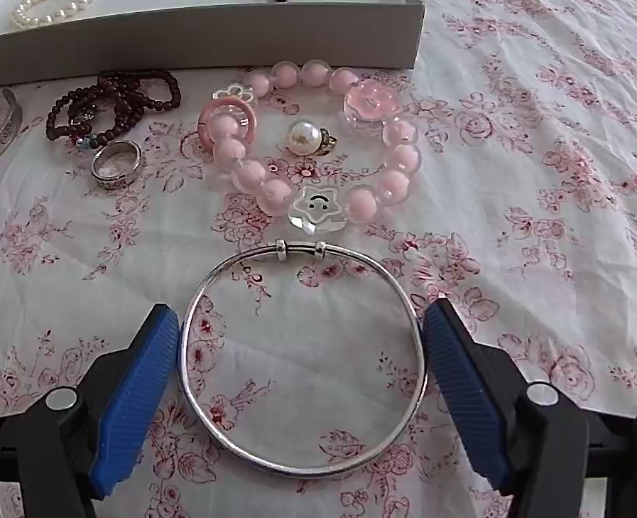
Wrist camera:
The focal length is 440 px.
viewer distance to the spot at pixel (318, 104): 17.6 cm.
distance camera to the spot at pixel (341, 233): 14.3 cm.
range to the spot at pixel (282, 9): 15.9 cm.
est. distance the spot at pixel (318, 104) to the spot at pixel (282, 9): 4.3 cm.
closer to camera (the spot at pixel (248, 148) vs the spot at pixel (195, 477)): The spot at pixel (195, 477).
